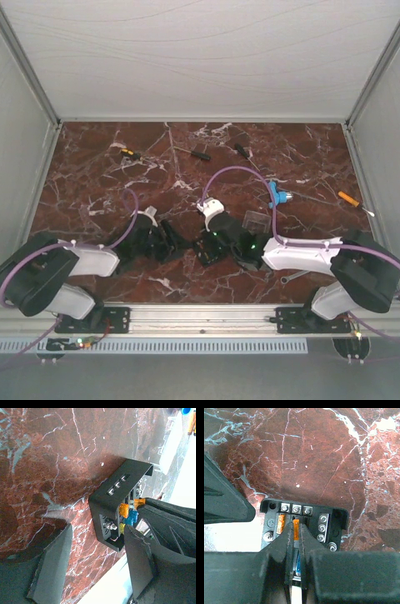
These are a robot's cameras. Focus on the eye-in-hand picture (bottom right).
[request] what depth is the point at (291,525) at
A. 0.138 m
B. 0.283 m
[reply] A
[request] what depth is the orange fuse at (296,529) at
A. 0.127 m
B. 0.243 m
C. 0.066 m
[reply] A
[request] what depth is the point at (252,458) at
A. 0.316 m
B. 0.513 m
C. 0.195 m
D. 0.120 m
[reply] C
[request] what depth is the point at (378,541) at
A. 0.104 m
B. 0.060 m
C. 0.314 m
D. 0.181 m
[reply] D
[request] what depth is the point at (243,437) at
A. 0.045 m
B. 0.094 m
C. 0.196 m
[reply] C
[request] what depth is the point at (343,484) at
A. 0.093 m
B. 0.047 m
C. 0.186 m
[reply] C
